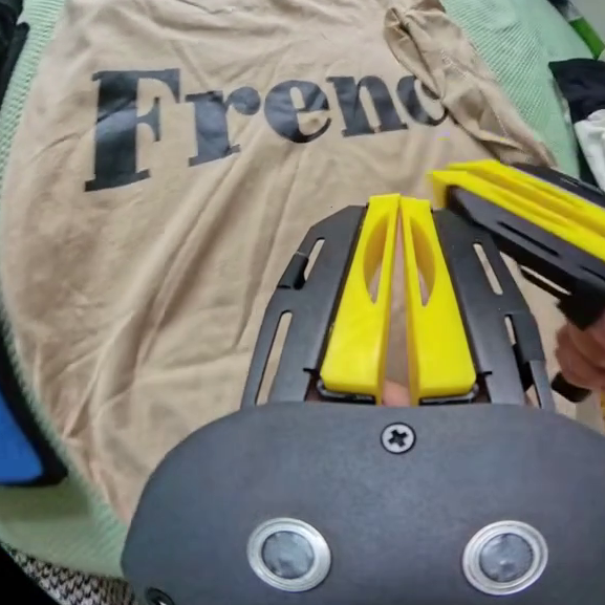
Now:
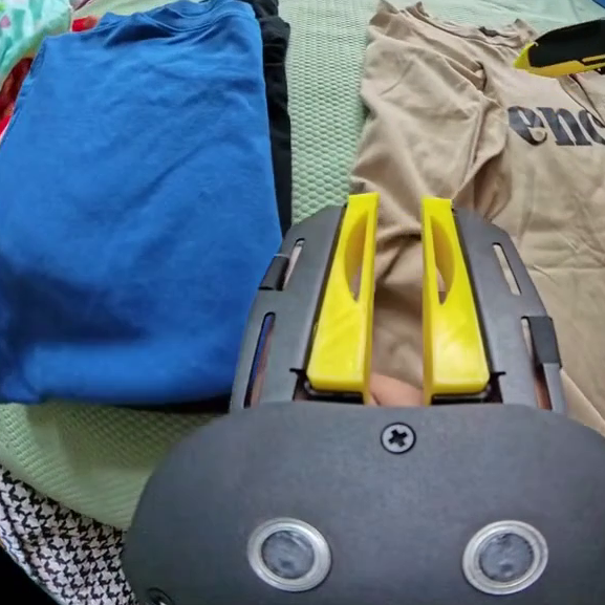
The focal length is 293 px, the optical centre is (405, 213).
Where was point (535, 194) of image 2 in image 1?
[279, 228]
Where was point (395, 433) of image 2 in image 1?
on the gripper
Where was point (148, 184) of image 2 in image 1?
out of view
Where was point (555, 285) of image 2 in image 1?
hidden
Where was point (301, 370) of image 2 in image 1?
on the gripper
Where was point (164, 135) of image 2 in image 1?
out of view
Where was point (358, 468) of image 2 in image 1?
on the gripper
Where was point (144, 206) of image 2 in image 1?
out of view
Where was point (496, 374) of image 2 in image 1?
on the gripper
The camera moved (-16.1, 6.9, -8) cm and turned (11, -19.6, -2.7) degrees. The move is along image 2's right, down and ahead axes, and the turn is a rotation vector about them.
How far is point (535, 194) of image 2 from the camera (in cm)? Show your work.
Same point in image 1: (279, 228)
Lens distortion: too large to triangulate
Depth ~ 29.8 cm
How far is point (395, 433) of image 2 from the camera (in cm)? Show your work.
Same point in image 1: it moves with the camera, so can't triangulate
Depth ~ 4.8 cm
